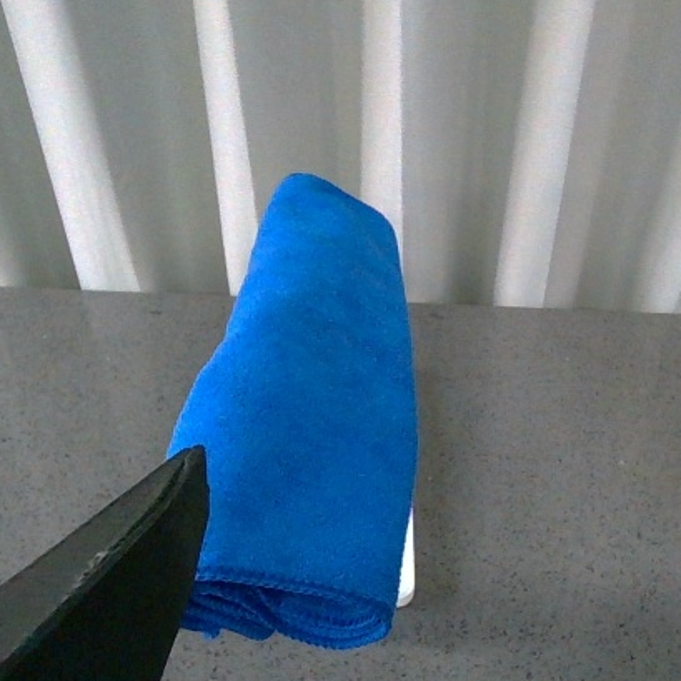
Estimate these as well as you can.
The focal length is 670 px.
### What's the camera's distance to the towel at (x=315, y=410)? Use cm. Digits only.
31.3

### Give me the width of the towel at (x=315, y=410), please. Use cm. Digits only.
11.6

